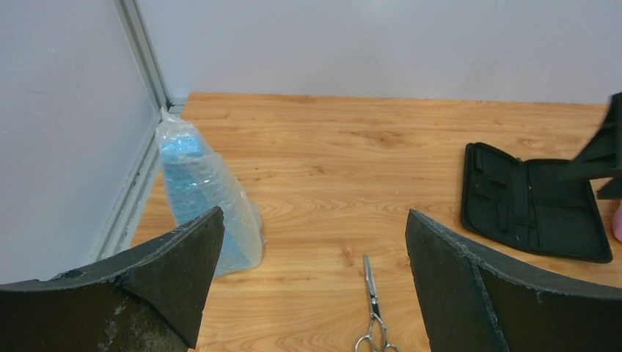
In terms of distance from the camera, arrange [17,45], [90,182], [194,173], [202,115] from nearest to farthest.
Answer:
1. [194,173]
2. [17,45]
3. [90,182]
4. [202,115]

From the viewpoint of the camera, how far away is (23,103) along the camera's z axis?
0.373 meters

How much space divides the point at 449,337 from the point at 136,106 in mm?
694

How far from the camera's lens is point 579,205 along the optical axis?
20.81 inches

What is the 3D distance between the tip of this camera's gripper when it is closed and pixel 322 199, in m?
0.392

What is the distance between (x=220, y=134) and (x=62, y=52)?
0.272 metres

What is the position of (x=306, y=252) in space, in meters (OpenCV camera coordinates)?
(-0.016, 0.109, 0.471)

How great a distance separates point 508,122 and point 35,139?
859 millimetres

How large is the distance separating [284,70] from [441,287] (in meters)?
0.665

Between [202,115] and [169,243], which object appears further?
[202,115]

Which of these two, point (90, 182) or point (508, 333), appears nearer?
point (508, 333)

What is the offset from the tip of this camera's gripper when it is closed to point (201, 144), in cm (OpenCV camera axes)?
(-11.8, -5.3, 17.8)

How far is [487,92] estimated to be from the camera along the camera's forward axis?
0.758 metres

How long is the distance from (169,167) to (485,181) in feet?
1.699

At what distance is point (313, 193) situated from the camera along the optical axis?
54.8 cm

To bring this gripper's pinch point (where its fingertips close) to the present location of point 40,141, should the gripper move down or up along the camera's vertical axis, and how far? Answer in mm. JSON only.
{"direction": "up", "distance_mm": 65}

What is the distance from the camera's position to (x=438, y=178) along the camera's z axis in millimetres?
588

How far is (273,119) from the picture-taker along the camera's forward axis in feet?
2.221

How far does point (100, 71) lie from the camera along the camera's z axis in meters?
0.516

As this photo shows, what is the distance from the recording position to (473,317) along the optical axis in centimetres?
8.6

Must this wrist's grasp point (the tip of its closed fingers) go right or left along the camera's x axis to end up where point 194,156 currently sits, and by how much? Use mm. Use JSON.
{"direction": "left", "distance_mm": 121}

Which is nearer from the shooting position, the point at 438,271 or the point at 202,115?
the point at 438,271

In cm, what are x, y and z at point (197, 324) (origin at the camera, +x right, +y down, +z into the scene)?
(-4.4, 5.4, 11.7)

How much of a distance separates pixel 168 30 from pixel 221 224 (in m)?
0.632

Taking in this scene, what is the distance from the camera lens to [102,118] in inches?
20.54

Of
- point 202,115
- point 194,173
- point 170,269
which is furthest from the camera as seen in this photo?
point 202,115

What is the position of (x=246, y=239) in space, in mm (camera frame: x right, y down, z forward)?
(-90, 78, 409)
